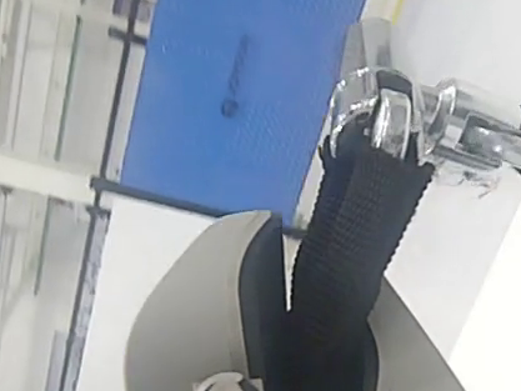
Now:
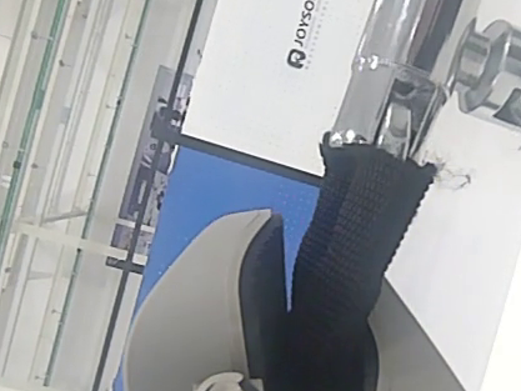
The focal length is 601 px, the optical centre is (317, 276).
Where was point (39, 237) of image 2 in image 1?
[34, 2]
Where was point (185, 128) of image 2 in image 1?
out of view
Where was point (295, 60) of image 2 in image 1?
out of view
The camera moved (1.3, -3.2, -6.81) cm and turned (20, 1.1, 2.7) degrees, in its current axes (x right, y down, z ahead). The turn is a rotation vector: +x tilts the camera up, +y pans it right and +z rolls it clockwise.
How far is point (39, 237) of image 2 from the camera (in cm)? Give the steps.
Same point in image 1: (34, 2)
Lens distortion: too large to triangulate
Depth by eye ≈ 571.2 cm
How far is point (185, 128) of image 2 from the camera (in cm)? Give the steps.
Same point in image 1: out of view, so can't triangulate
Depth by eye ≈ 289.5 cm
